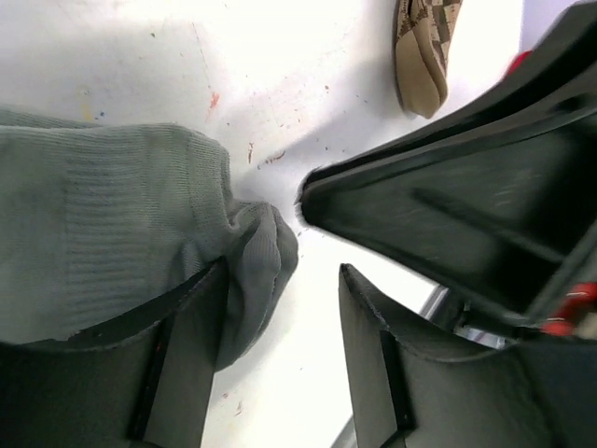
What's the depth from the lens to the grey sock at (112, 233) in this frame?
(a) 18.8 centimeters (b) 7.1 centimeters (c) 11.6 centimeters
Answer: c
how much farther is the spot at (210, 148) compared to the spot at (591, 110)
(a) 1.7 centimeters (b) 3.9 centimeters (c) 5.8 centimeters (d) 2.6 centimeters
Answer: b
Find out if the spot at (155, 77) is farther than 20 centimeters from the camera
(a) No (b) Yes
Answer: a
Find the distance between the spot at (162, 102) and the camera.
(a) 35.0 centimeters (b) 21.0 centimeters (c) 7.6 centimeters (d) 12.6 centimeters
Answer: d
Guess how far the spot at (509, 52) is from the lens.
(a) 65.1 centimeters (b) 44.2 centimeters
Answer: b
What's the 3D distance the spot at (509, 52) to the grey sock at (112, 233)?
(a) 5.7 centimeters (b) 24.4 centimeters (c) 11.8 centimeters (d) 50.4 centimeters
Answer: d
